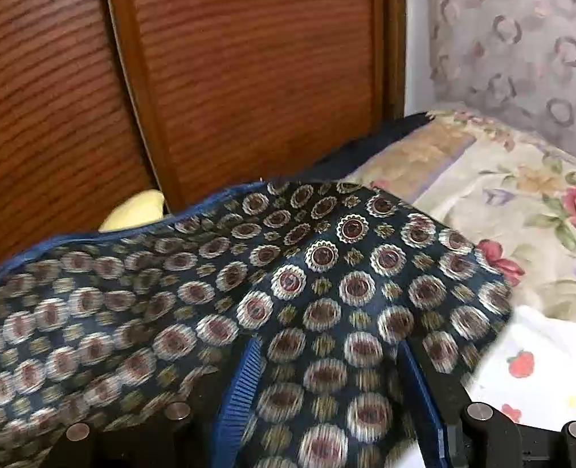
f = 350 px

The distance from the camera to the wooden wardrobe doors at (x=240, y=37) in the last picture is 27 in.
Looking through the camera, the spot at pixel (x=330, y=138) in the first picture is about 41 in away.
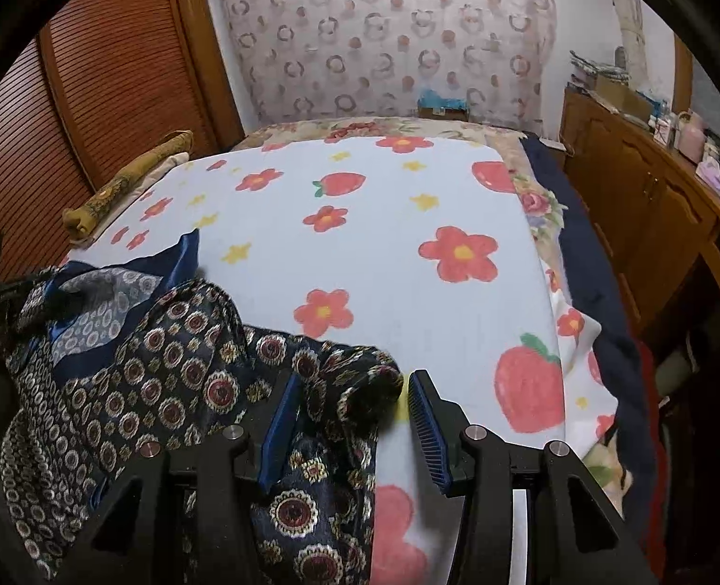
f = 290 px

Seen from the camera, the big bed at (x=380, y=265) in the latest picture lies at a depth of 8 in.
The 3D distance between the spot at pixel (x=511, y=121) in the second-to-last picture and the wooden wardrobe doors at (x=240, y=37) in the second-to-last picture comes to 46 in.
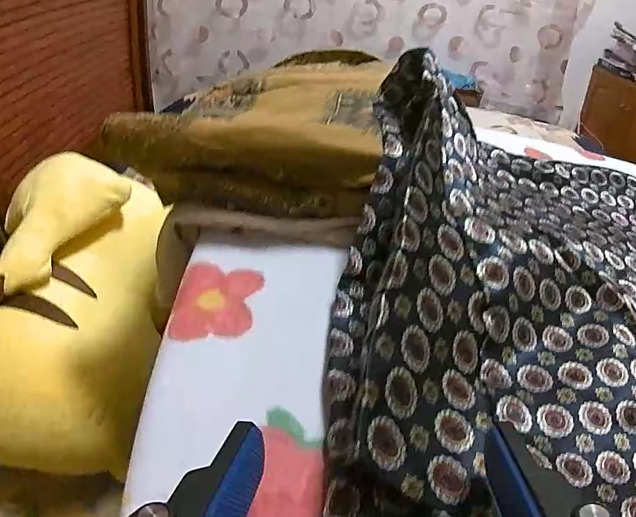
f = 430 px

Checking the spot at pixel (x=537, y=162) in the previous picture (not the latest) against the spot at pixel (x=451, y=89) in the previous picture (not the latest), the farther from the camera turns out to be the spot at pixel (x=451, y=89) in the previous picture (not the latest).
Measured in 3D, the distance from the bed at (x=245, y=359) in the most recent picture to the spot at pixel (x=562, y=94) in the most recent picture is 95 in.
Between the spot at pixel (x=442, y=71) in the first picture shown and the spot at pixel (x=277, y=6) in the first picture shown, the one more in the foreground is the spot at pixel (x=277, y=6) in the first picture shown.
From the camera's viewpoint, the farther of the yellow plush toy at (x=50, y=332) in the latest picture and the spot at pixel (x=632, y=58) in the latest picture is the spot at pixel (x=632, y=58) in the latest picture.
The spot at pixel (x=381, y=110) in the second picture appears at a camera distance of 71 in.
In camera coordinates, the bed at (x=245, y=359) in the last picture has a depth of 7 in.
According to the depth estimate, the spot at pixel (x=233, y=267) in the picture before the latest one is 9 in from the camera.
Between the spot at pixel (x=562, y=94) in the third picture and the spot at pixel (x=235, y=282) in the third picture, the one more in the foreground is the spot at pixel (x=235, y=282) in the third picture.
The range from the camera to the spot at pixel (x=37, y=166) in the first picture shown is 21 in.
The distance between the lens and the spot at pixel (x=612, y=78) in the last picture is 67 in.
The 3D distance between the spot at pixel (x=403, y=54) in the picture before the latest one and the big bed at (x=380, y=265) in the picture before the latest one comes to 80 in.
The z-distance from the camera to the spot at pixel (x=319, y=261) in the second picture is 8 in.
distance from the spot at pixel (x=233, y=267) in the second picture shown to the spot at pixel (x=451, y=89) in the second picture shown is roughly 79 in
